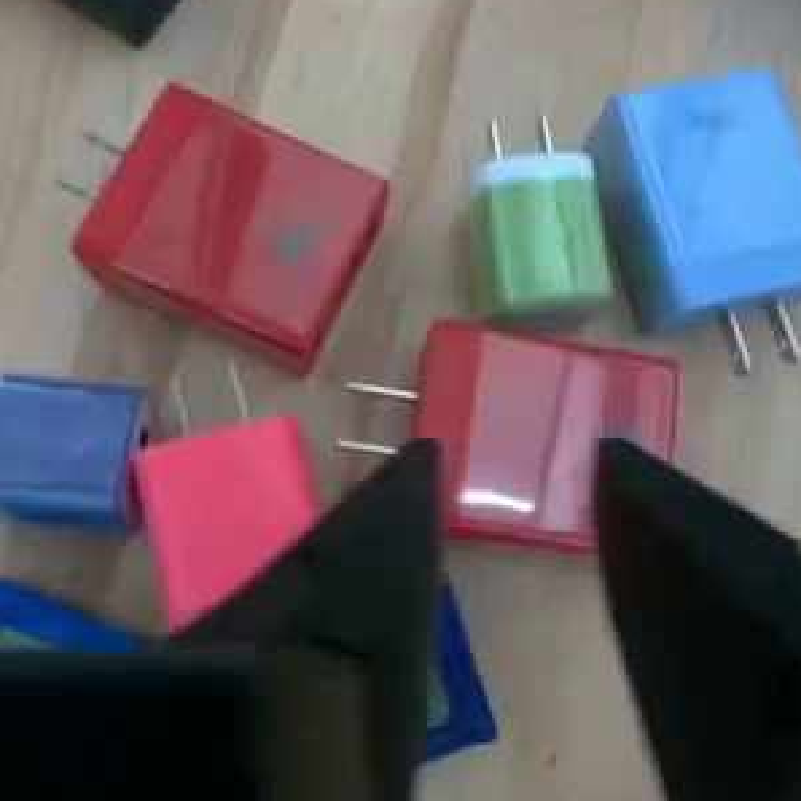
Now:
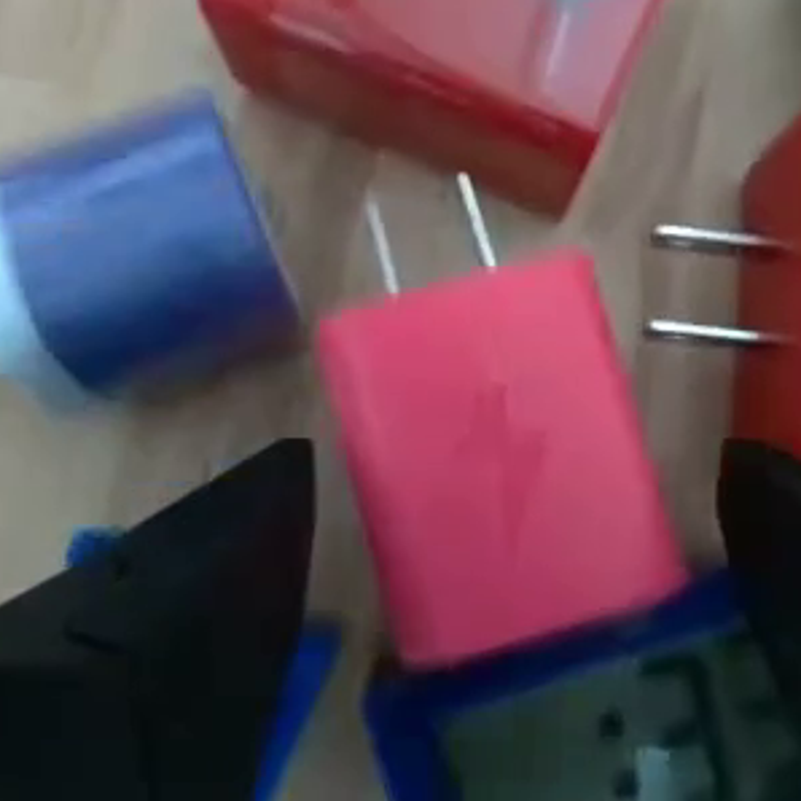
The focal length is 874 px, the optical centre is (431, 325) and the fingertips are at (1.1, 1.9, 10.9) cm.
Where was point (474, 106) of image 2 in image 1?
[241, 321]
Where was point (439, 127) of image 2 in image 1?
[222, 327]
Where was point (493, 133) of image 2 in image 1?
[253, 335]
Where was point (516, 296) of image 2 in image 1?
[253, 440]
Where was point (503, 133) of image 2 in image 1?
[258, 336]
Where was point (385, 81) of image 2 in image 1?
[188, 302]
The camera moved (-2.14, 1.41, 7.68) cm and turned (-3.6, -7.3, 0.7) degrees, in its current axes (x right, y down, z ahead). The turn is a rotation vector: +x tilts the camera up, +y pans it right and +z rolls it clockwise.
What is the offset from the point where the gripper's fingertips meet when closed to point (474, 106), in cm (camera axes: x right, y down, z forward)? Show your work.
Same point in image 1: (241, 321)
Lens distortion: small
With the camera's turn undone = (241, 321) rotated by (3.6, 7.3, -0.7) degrees = (354, 268)
Disparity in y = 268 - 106 = 162 px
Pixels from centre = 268 - 325 = -57 px
Depth = (focal length * move down - pixels from centre * move ahead) / disparity = (874 * 1.41 - (-57) * 7.68) / 162 = (1232.34 - (-437.76)) / 162 = 1670.1 / 162 = 10.3 cm
Right of the camera = (x - centre x) * depth / focal length = (474 - 431) * 10.3 / 874 = 0.5 cm
Down from the camera = (y - centre y) * depth / focal length = (106 - 325) * 10.3 / 874 = -2.6 cm
From the fingertips = (right, down, depth) - fingertips = (0.5, -2.6, 10.3) - (1.1, 1.9, 10.9) = (-0.6, -4.5, -0.6) cm
Between the fingers? no
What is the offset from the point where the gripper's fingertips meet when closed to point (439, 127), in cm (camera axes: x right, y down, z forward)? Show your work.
Same point in image 1: (222, 327)
Lens distortion: small
With the camera's turn undone = (222, 327) rotated by (3.6, 7.3, -0.7) degrees = (336, 274)
Disparity in y = 274 - 127 = 147 px
Pixels from centre = 274 - 325 = -51 px
Depth = (focal length * move down - pixels from centre * move ahead) / disparity = (874 * 1.41 - (-51) * 7.68) / 147 = (1232.34 - (-391.68)) / 147 = 1624.02 / 147 = 11.0 cm
Right of the camera = (x - centre x) * depth / focal length = (439 - 431) * 11.0 / 874 = 0.1 cm
Down from the camera = (y - centre y) * depth / focal length = (127 - 325) * 11.0 / 874 = -2.5 cm
From the fingertips = (right, down, depth) - fingertips = (0.1, -2.5, 11.0) - (1.1, 1.9, 10.9) = (-1.0, -4.4, 0.1) cm
Between the fingers? no
